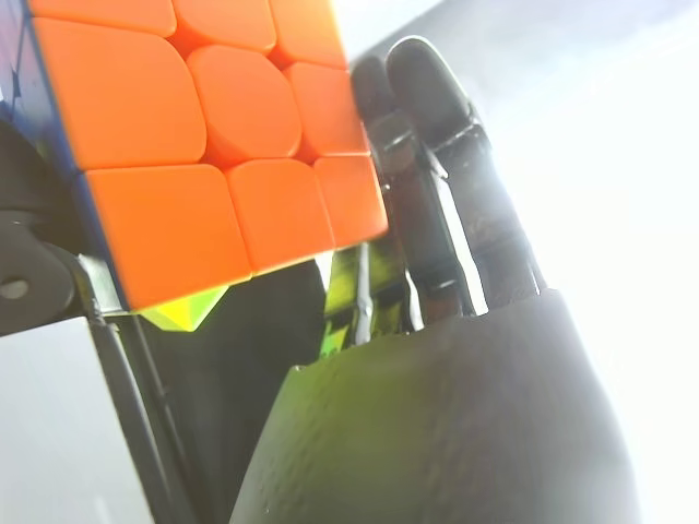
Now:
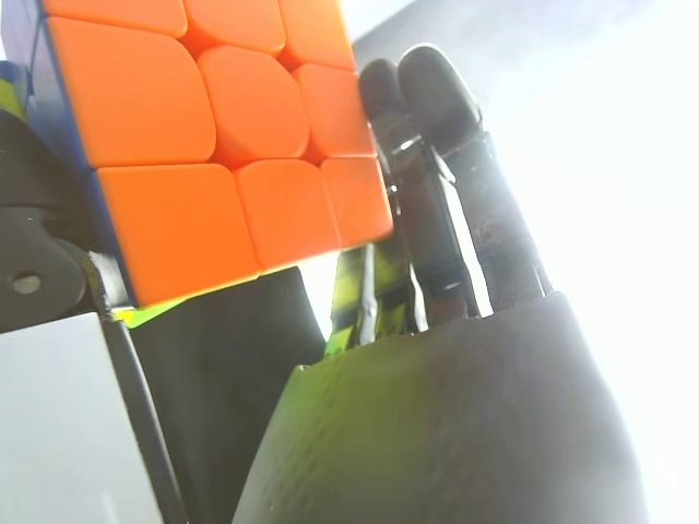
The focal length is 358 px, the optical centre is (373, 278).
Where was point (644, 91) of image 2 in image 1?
[675, 91]
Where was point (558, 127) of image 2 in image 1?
[585, 126]
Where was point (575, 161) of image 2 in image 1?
[601, 161]
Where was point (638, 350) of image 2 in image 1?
[663, 356]
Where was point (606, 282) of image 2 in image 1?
[631, 285]
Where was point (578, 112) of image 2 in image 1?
[605, 112]
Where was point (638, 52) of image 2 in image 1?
[669, 51]
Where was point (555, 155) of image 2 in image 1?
[581, 155]
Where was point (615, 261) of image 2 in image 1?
[641, 264]
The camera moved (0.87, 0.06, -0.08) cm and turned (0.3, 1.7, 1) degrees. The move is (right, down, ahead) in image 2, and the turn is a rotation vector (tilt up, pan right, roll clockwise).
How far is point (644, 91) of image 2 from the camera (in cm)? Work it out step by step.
Match in image 1: (675, 91)
Lens distortion: small
With the camera's turn undone = (675, 91) rotated by (-0.3, -1.7, -1) degrees = (653, 93)
Shift in x = 653 - 644 = 9 px, too small to triangulate
Estimated depth ≈ 29.7 cm
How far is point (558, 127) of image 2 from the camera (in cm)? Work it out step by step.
Match in image 1: (585, 126)
Lens distortion: small
With the camera's turn undone = (585, 126) rotated by (-0.3, -1.7, -1) degrees = (568, 127)
Shift in x = 568 - 558 = 10 px
Pixels from centre = 568 - 373 = 195 px
Depth = (focal length * move right - pixels from centre * move ahead) / shift = (358 * 0.87 - 195 * (-0.08)) / 10 = (311.46 - (-15.6)) / 10 = 327.06 / 10 = 32.7 cm
